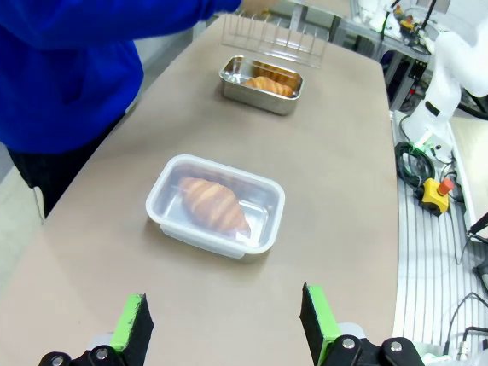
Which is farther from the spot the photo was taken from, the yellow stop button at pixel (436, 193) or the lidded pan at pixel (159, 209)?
Farther: the yellow stop button
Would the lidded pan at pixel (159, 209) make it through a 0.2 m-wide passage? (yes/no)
yes
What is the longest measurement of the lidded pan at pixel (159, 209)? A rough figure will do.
It's 0.20 m long.
